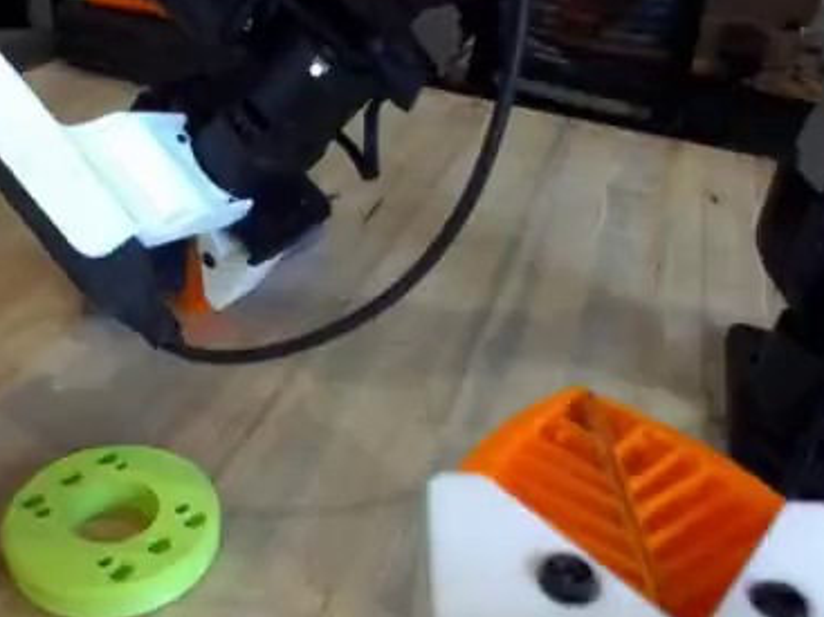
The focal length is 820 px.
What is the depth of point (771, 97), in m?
1.79
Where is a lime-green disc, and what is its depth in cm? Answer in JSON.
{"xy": [93, 579], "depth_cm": 31.9}
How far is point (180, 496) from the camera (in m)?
0.36
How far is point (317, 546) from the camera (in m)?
0.37
